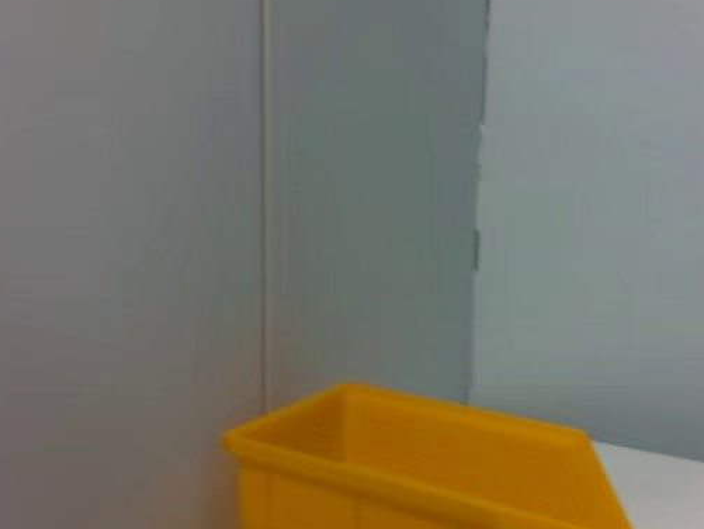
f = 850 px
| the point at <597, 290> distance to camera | 91 centimeters. |
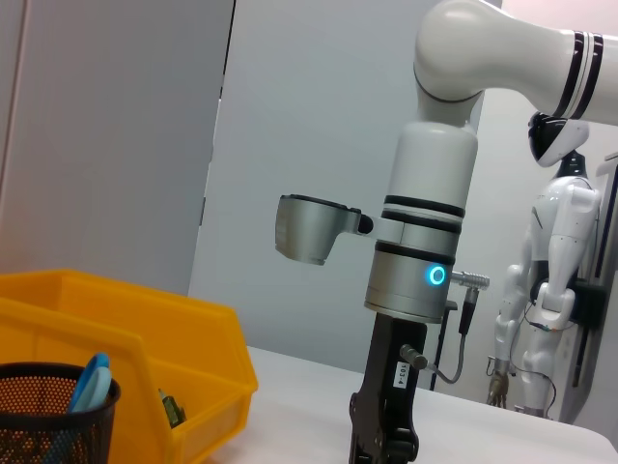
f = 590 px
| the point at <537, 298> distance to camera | 183 centimeters. |
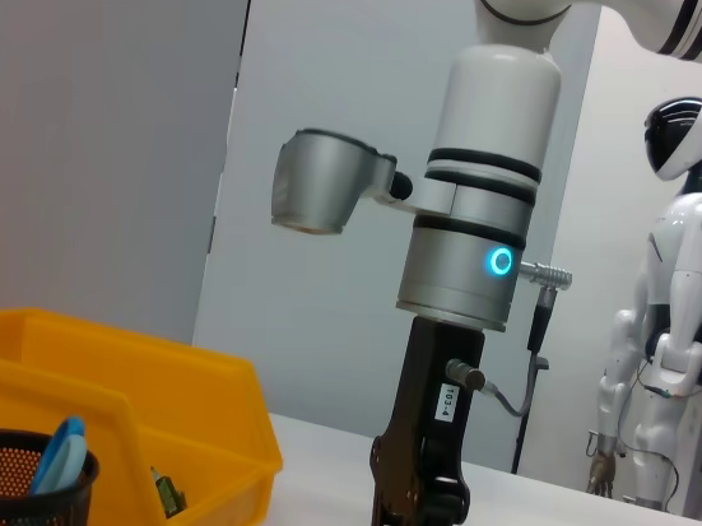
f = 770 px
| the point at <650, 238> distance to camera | 204 centimeters. |
